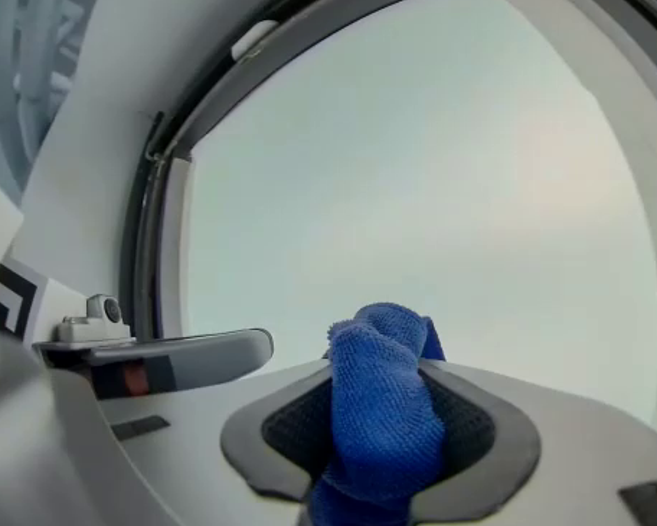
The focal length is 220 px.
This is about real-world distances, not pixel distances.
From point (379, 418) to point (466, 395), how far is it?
30 mm

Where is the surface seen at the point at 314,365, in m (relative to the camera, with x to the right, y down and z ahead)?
(-0.007, 0.046, 0.097)

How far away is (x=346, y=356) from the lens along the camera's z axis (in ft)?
0.273

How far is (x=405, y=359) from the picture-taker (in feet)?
0.269

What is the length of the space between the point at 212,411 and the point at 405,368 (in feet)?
0.227

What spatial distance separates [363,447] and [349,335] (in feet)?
0.140

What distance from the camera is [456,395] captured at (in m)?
0.060

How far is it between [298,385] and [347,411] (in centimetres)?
2.0

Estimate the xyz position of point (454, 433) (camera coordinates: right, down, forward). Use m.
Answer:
(0.041, 0.063, 0.059)

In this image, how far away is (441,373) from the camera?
0.075 meters

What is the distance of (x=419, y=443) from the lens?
6.0 cm

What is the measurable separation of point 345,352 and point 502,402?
59mm

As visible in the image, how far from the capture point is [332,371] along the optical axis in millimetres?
88

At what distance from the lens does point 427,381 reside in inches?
2.97

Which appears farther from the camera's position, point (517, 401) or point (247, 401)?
point (247, 401)

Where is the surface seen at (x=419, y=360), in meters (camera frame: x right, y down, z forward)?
(0.040, 0.046, 0.090)

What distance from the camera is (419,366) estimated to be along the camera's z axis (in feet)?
0.274

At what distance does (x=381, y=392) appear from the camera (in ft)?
0.230

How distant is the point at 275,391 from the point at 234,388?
0.016 m
